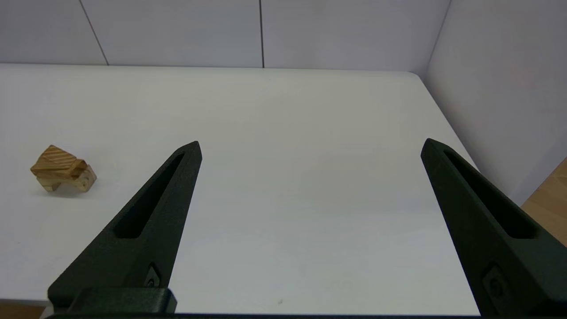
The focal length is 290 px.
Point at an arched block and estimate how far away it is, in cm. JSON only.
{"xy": [85, 182], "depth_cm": 42.7}
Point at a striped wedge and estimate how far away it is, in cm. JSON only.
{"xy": [58, 162], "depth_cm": 41.2}
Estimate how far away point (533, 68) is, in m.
0.430
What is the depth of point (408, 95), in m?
0.660
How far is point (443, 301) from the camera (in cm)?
31.2
